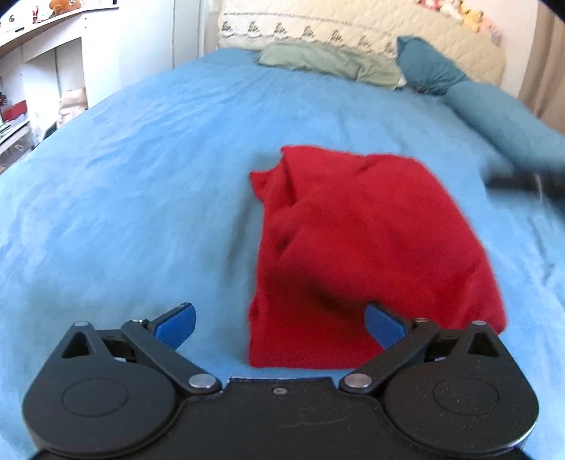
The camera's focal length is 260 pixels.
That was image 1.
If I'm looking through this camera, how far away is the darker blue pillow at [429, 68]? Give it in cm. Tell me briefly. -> Approximately 95.3 cm.
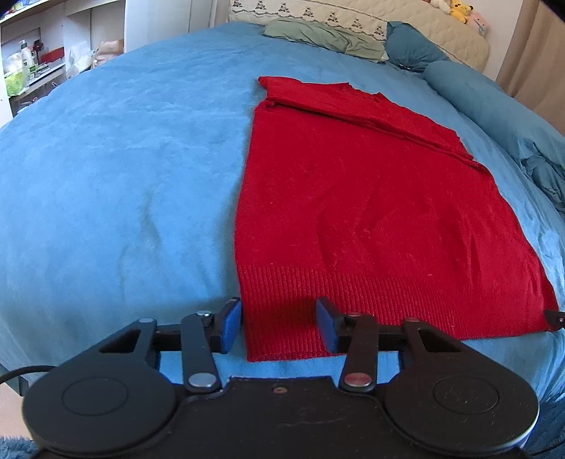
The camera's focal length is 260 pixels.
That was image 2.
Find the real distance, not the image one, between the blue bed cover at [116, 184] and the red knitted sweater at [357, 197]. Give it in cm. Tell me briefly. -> Roughly 21.5 cm.
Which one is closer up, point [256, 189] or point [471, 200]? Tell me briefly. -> Point [256, 189] is in front.
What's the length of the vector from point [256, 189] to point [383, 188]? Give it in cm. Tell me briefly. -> Best guess: 13.3 cm.
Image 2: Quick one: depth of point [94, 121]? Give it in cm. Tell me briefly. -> I'd estimate 25.4 cm.
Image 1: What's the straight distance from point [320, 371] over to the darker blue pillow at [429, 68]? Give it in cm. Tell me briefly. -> They're about 147.5 cm apart.
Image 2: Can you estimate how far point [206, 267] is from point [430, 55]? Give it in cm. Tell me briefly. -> It comes to 171.4 cm.
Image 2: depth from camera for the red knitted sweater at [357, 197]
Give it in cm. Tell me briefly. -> Approximately 22.9 cm.
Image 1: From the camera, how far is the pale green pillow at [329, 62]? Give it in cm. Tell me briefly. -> I'd estimate 86.8 cm.
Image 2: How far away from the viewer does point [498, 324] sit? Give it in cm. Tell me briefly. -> Its depth is about 16.6 cm.
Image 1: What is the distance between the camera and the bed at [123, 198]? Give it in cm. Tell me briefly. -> It's about 23.0 cm away.
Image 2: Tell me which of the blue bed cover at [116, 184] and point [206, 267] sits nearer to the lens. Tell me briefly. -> Point [206, 267], by the look of it.
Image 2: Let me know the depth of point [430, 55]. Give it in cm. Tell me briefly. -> Approximately 105.1 cm.
